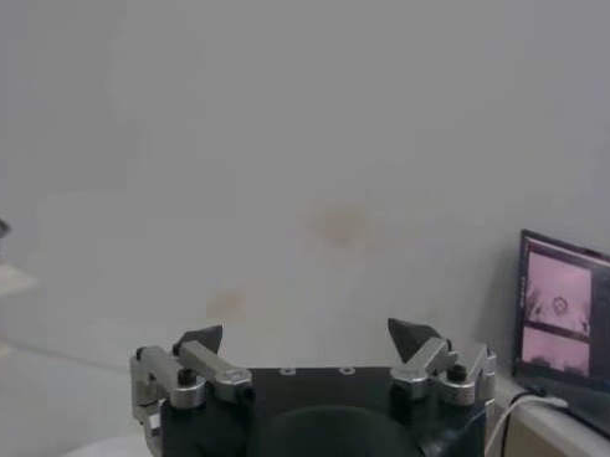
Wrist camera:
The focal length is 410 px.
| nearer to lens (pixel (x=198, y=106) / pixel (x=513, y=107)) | Pixel (x=198, y=106). |
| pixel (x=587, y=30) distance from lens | 77.6cm. |
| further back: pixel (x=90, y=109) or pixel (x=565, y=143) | Pixel (x=565, y=143). |
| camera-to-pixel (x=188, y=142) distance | 64.4cm. |
